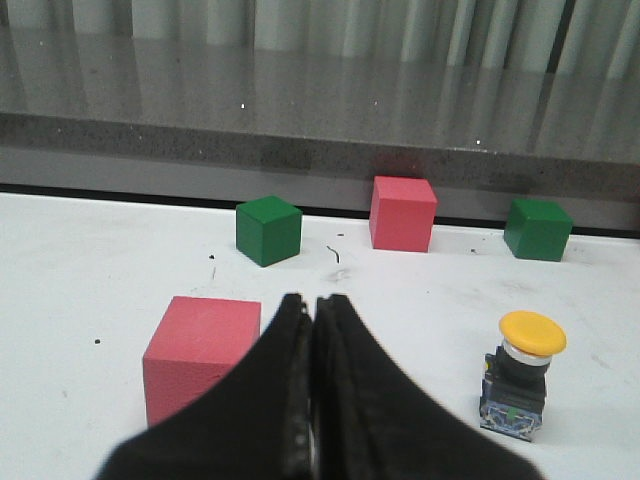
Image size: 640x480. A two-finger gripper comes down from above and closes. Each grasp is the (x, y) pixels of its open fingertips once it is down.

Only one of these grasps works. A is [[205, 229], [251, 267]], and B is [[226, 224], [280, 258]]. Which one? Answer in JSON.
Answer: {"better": "B", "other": "misses"}

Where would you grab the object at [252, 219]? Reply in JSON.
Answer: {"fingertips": [[232, 228], [306, 238]]}

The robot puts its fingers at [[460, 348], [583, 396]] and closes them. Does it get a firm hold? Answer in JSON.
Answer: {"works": true}

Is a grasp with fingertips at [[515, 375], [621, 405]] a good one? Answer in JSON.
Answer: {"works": false, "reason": "finger_hits_object"}

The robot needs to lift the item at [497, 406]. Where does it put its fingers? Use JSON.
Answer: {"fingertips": [[473, 352], [572, 380]]}

